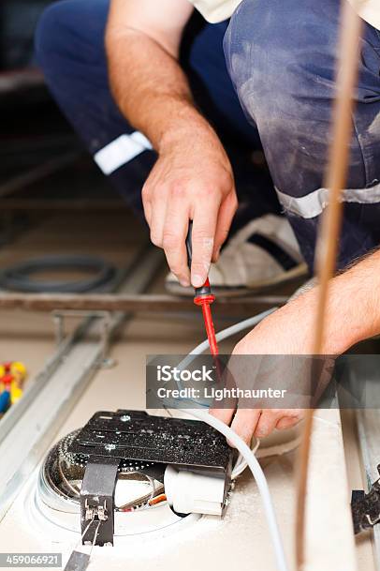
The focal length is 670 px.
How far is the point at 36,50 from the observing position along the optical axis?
5.28 ft

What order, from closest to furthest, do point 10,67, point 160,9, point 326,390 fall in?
point 326,390 → point 160,9 → point 10,67

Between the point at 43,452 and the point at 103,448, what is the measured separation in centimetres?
22

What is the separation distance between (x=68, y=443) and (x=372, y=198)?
57cm

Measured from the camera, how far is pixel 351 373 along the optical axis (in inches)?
43.3

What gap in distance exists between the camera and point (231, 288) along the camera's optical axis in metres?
1.41

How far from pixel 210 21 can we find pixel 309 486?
2.52 feet

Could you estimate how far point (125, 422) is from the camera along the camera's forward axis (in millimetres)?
889

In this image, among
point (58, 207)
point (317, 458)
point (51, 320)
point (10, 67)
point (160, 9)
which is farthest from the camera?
point (10, 67)

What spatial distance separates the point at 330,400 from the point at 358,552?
7.5 inches

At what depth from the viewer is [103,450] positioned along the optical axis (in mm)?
825

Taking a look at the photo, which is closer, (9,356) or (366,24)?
(366,24)

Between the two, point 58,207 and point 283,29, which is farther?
point 58,207

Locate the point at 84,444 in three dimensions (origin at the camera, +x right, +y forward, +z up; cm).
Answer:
(-13, 84, -20)

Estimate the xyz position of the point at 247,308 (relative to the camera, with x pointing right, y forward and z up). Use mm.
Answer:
(114, 1329, -46)

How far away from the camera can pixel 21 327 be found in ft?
5.10

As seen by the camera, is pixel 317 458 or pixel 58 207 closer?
pixel 317 458

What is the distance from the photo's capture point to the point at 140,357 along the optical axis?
1359 mm

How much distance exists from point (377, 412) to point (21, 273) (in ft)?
3.69

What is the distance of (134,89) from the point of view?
3.89 ft

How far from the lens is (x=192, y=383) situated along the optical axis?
925 mm

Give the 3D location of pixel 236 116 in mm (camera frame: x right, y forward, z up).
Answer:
(102, 1482, 373)

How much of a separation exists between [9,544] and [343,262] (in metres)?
0.67
